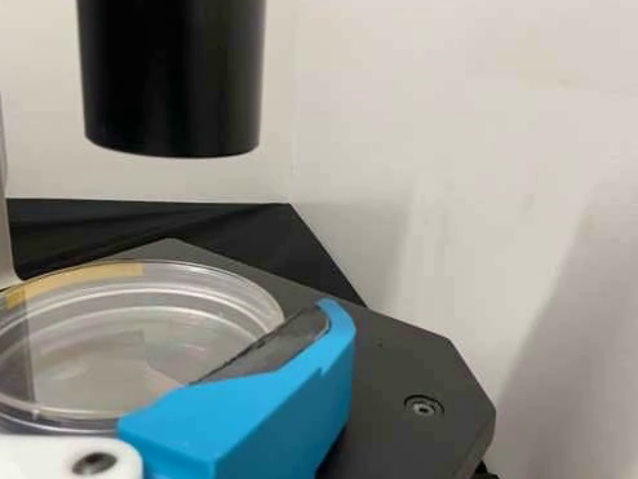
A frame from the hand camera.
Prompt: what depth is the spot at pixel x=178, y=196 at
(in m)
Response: The spot at pixel x=178, y=196 has a depth from the camera of 0.924 meters.

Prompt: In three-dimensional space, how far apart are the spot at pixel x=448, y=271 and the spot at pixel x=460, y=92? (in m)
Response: Measured point to point, the spot at pixel x=448, y=271 and the spot at pixel x=460, y=92 are 0.152 meters apart.

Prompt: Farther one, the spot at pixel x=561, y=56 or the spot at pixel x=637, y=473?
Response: Seen from the camera, of the spot at pixel x=561, y=56 and the spot at pixel x=637, y=473 the further one is the spot at pixel x=561, y=56.

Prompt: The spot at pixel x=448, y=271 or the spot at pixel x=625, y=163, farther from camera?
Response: Of the spot at pixel x=448, y=271 and the spot at pixel x=625, y=163, the one sitting further away is the spot at pixel x=448, y=271.

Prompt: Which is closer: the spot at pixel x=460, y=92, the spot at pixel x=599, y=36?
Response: Between the spot at pixel x=460, y=92 and the spot at pixel x=599, y=36, the one more in the foreground is the spot at pixel x=599, y=36.

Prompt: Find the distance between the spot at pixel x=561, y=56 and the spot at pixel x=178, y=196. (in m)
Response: The estimated distance from the spot at pixel x=178, y=196 to the spot at pixel x=561, y=56 is 0.668 meters.

